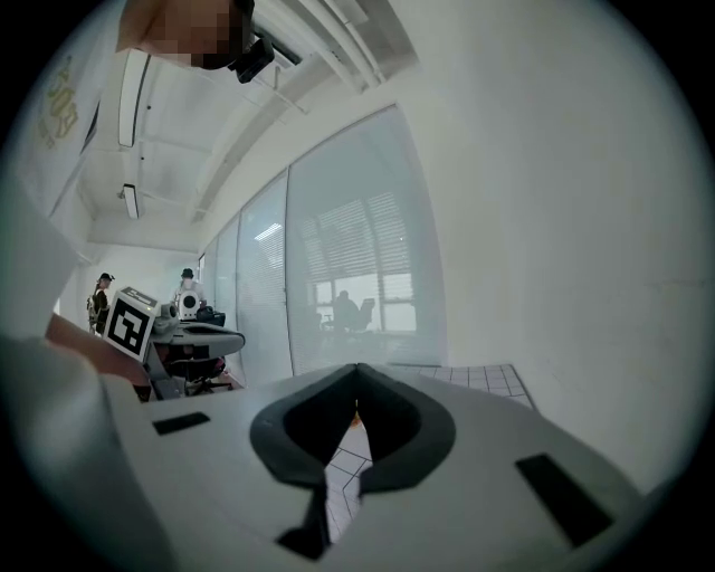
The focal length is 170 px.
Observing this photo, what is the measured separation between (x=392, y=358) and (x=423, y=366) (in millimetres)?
173

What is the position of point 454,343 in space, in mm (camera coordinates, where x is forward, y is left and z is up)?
(647, -422, -259)

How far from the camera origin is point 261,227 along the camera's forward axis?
1565 mm

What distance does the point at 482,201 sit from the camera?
1.960ft

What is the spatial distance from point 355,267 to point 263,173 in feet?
5.990

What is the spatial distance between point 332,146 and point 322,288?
1104mm

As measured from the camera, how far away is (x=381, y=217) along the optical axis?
874 mm

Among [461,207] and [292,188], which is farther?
[292,188]

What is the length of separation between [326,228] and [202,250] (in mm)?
4266

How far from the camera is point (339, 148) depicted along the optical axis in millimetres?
1060

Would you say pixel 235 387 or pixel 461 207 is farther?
pixel 235 387

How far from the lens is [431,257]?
73.8 cm

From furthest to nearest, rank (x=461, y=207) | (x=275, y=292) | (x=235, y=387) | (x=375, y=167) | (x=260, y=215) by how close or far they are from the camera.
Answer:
(x=235, y=387) → (x=260, y=215) → (x=275, y=292) → (x=375, y=167) → (x=461, y=207)

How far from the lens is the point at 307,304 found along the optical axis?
1.151m

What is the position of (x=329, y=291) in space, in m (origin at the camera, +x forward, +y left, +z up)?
(1.052, 0.175, -0.045)

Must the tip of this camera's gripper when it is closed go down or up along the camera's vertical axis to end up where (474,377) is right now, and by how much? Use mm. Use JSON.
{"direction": "down", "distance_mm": 297}

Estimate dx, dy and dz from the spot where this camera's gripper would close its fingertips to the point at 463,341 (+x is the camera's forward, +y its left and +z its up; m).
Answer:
(0.522, -0.461, -0.192)

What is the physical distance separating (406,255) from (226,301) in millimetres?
2548

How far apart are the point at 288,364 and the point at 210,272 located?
292.1 cm

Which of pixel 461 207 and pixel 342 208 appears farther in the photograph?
pixel 342 208

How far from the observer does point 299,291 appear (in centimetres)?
119.5

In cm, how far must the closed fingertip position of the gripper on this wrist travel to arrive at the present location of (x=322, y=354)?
107.9

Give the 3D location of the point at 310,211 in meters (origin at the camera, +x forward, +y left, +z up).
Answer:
(1.172, 0.347, 0.537)

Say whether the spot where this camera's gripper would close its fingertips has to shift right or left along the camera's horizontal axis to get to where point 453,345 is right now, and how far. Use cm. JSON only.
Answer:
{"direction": "right", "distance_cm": 42.5}

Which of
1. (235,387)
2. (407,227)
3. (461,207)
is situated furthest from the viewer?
(235,387)

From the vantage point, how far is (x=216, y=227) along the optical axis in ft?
8.609

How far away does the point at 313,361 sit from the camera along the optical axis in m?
1.115
